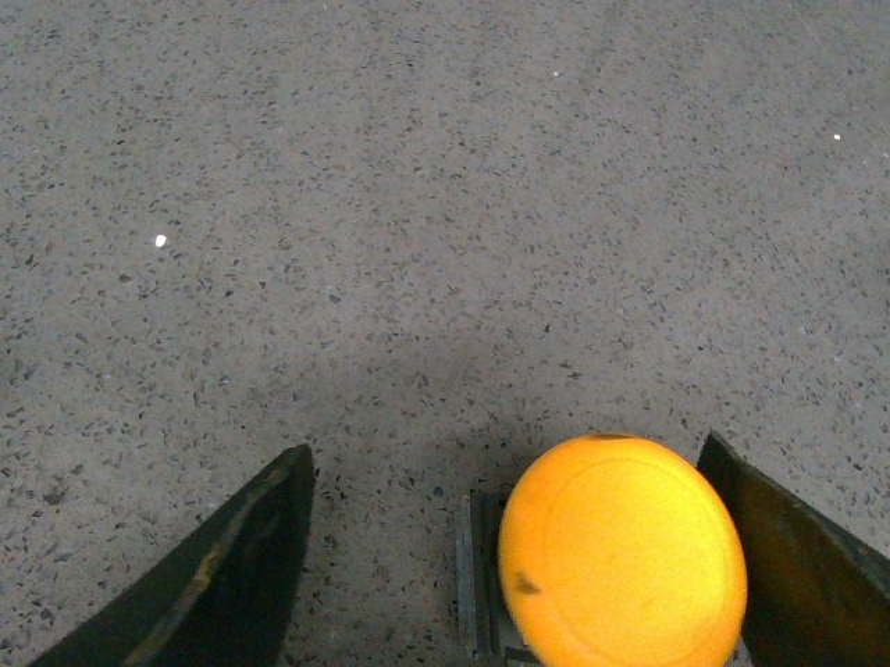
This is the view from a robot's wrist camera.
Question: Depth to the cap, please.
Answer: I'd estimate 7.7 cm.

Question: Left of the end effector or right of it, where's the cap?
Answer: Right, as far as I can tell.

